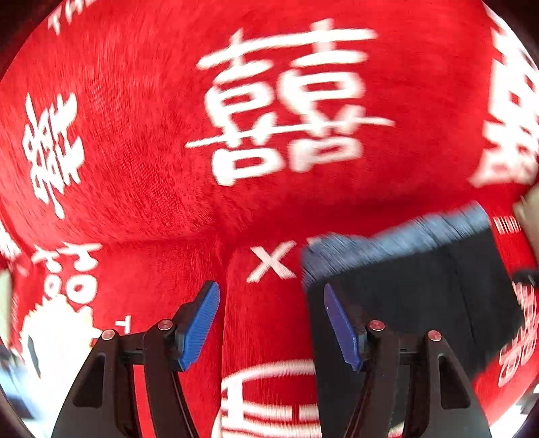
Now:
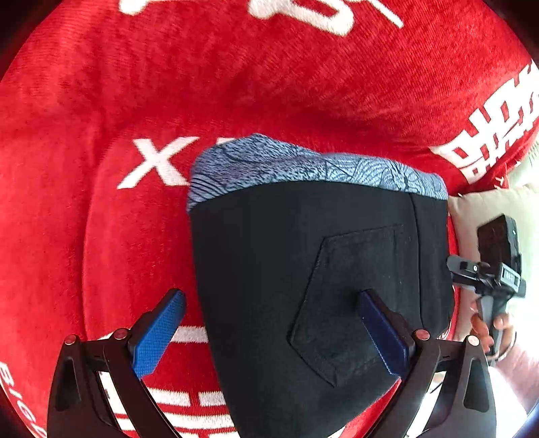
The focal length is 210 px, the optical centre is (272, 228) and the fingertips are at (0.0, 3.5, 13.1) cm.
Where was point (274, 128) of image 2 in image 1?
[343, 222]
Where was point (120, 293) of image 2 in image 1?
[253, 348]
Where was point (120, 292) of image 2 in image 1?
[252, 347]
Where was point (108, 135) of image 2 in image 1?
[231, 246]
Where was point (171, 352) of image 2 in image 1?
[284, 382]
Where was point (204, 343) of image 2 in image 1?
[311, 375]
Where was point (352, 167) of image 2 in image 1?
[391, 246]
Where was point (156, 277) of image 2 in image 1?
[278, 336]
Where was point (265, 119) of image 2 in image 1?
[336, 218]
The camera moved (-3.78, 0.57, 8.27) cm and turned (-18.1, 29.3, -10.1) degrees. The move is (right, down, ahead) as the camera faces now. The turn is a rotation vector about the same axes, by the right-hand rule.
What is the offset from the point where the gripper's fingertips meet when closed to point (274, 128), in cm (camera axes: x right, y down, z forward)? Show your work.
In image 1: (343, 222)
Lens distortion: too large to triangulate
Estimated depth ≈ 18.2 cm
Right of the camera ≈ 0.2 cm
Down from the camera ≈ -9.5 cm
Offset = (right, down, depth) - fingertips = (0.2, -9.5, 18.2) - (0.0, 3.5, 13.1) = (0.2, -13.0, 5.1) cm
Between the fingers? no
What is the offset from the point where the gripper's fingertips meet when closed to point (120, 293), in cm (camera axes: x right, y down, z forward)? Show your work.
In image 1: (253, 348)
Lens distortion: too large to triangulate
Estimated depth ≈ 12.5 cm
Right of the camera ≈ -11.7 cm
Down from the camera ≈ 5.0 cm
Offset = (right, down, depth) - fingertips = (-11.7, 5.0, 12.5) - (0.0, 3.5, 13.1) = (-11.7, 1.5, -0.6) cm
Between the fingers? no
